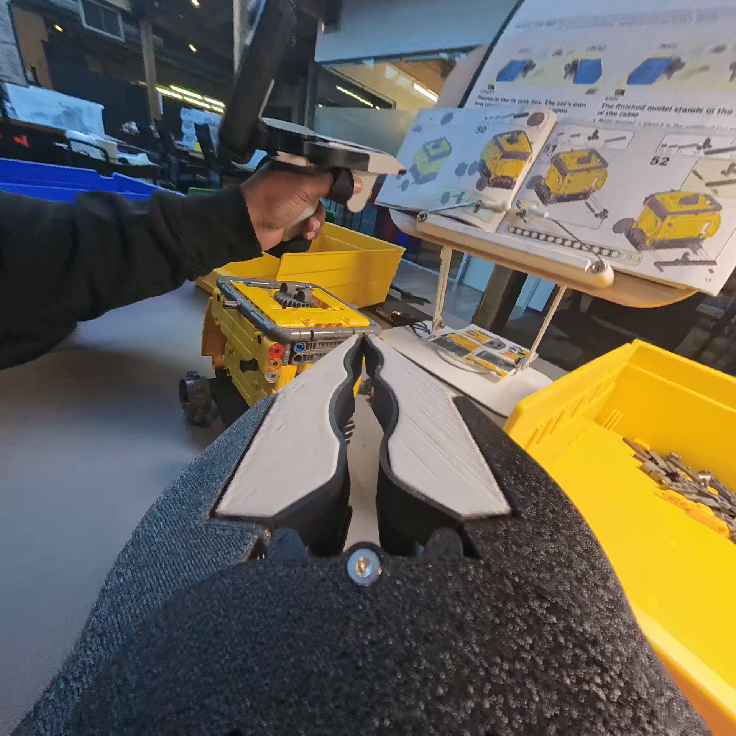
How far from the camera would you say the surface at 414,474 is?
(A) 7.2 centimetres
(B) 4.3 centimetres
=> (A) 7.2 centimetres
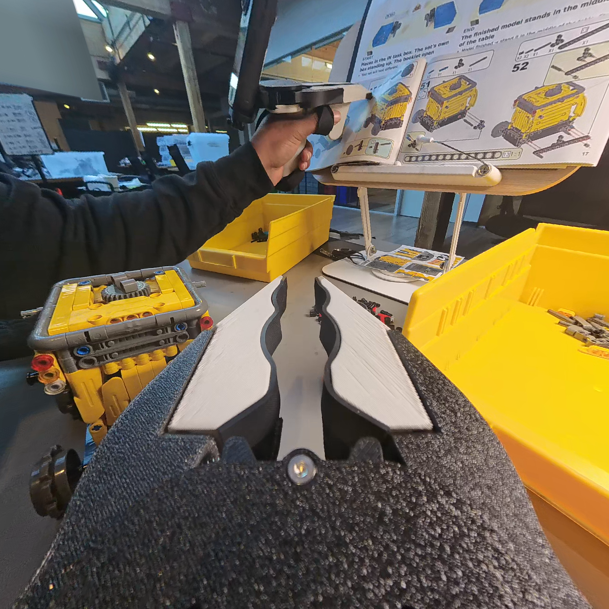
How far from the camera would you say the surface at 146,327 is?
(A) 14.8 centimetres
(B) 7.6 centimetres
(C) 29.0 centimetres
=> (A) 14.8 centimetres
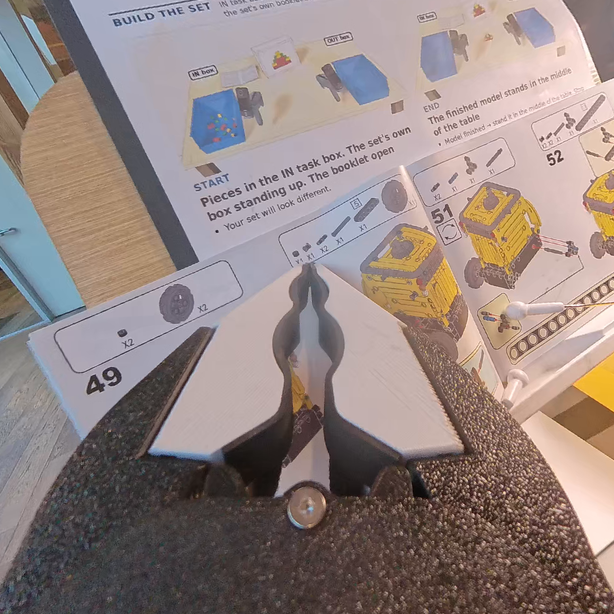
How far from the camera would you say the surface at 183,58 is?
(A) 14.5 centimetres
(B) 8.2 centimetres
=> (A) 14.5 centimetres
